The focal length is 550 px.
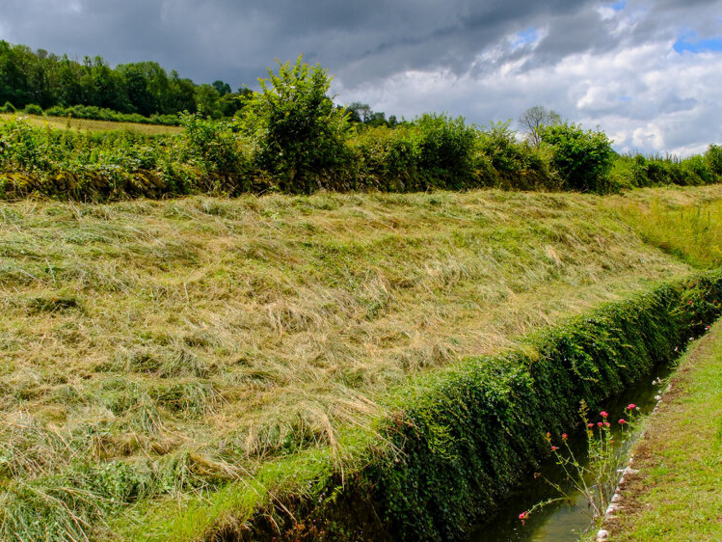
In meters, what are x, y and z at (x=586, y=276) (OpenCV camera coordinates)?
(4.57, 0.09, 10.88)

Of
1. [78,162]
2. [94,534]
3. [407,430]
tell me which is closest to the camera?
[94,534]

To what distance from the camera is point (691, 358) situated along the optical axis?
7883 mm

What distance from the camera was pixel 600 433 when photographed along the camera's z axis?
20.8 feet

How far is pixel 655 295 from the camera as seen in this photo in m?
9.47

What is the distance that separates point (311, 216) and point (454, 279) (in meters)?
2.63

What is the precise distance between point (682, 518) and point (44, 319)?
5446mm

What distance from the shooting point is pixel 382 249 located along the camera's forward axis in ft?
29.0

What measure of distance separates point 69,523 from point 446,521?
2736mm

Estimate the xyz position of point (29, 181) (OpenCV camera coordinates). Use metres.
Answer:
(-4.59, -1.25, 7.73)

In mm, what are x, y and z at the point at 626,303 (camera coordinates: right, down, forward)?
(4232, 504, 8571)

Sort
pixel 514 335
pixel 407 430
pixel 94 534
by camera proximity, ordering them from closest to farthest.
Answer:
pixel 94 534, pixel 407 430, pixel 514 335

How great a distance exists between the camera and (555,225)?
42.6 ft

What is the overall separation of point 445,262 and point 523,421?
3980 millimetres

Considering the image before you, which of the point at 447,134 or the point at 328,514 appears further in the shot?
the point at 447,134

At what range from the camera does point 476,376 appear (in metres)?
5.32

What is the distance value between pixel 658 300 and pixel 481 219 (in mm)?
3964

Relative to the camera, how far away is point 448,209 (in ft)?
39.5

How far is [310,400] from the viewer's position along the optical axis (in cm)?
472

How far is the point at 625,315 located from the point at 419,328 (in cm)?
360

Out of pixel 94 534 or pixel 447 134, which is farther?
pixel 447 134

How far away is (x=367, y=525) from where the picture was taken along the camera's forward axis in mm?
4005

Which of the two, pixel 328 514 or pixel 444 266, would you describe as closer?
pixel 328 514
